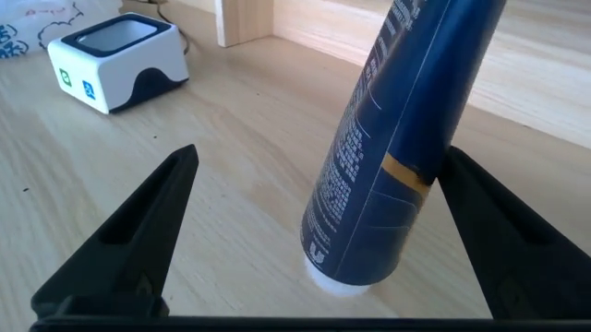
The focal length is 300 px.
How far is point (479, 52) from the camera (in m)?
0.085
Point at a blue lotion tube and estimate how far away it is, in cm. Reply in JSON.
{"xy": [407, 102], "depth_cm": 9.5}
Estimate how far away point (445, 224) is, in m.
0.224
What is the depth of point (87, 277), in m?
0.066
